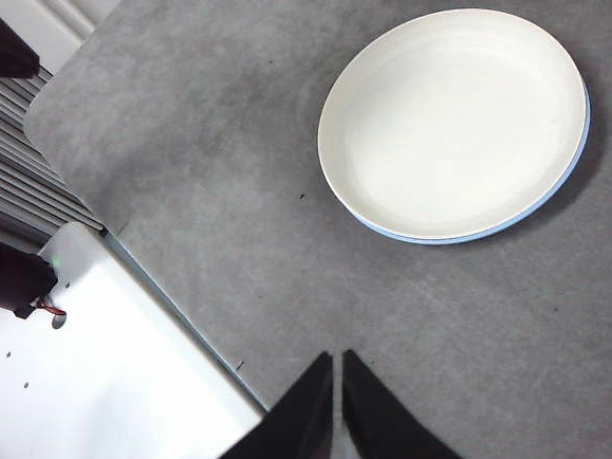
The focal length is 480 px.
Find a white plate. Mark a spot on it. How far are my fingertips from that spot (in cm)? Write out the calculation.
Where the fingertips would meet: pixel (338, 366), depth ≈ 12.3 cm
White plate: pixel (455, 124), depth ≈ 39.0 cm
Ahead = object depth - fingertip depth = 39.0 - 12.3 = 26.7 cm
Right of the fingertips ≈ 9.7 cm
Down from the fingertips ≈ -13.4 cm
Total distance = sqrt(ahead^2 + right^2 + down^2) = sqrt(26.7^2 + 9.7^2 + (-13.4)^2) = 31.4 cm
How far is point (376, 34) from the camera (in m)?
0.472
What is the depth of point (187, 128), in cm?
52.5
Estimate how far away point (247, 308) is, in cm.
40.7
